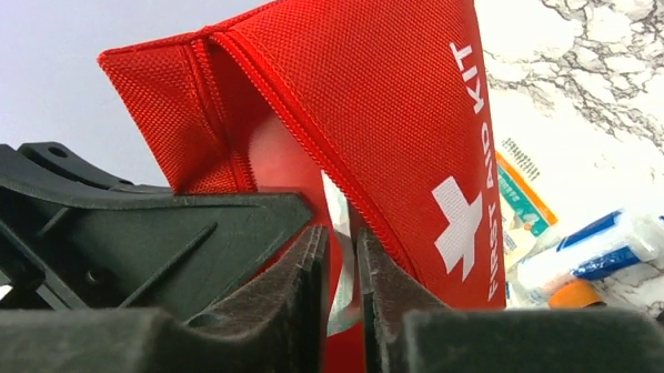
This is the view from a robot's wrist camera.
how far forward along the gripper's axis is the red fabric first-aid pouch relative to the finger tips Roughly 0.8 inches ahead of the tips.
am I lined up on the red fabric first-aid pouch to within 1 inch No
